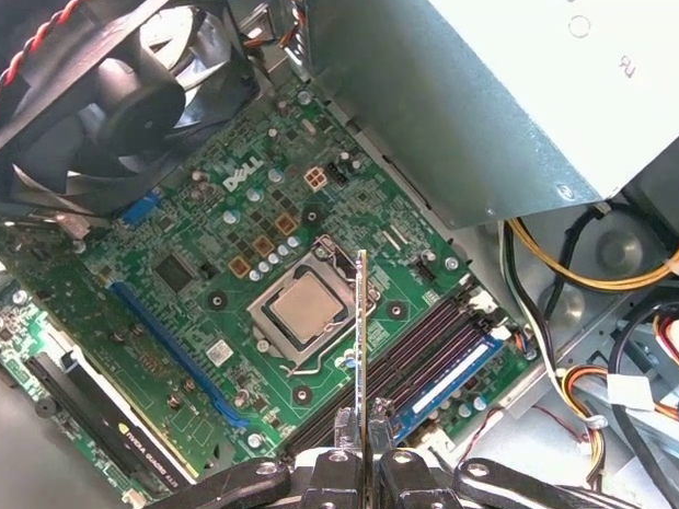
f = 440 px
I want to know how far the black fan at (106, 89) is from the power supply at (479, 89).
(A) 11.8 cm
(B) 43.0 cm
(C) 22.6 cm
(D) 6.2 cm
(A) 11.8 cm

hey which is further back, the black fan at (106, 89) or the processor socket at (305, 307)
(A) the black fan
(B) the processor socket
(B) the processor socket

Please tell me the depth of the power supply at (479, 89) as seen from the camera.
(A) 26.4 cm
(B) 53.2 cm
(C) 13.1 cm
(C) 13.1 cm

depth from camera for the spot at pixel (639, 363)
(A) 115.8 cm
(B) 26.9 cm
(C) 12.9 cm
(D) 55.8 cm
(B) 26.9 cm

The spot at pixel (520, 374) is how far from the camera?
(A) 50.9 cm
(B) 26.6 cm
(B) 26.6 cm

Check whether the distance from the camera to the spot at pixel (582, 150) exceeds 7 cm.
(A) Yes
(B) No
(A) Yes

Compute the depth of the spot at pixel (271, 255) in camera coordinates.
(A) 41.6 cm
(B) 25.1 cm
(B) 25.1 cm

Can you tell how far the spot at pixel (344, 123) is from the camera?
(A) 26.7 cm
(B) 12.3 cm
(A) 26.7 cm

